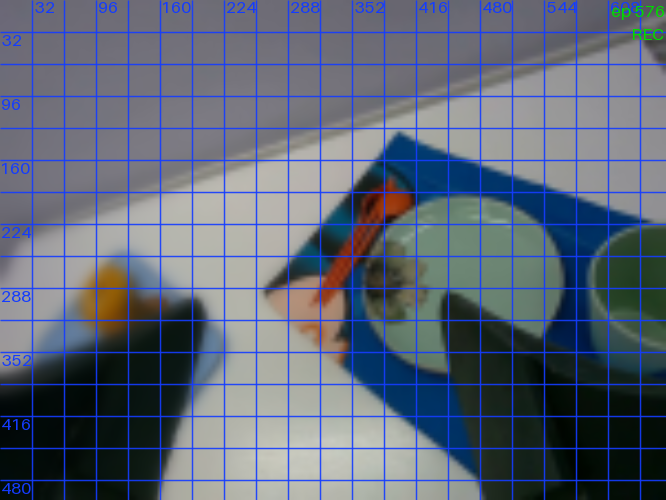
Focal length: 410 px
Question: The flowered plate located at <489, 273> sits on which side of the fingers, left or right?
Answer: Right.

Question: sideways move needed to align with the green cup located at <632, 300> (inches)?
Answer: 10.0 inches to the right.

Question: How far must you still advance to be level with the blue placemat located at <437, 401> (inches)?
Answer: Approximately 2.3 inches.

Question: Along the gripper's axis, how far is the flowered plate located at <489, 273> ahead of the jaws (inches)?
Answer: Approximately 6.7 inches.

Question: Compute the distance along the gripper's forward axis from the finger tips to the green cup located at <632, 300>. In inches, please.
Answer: Approximately 4.1 inches.

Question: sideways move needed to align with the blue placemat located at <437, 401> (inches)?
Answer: 4.0 inches to the right.

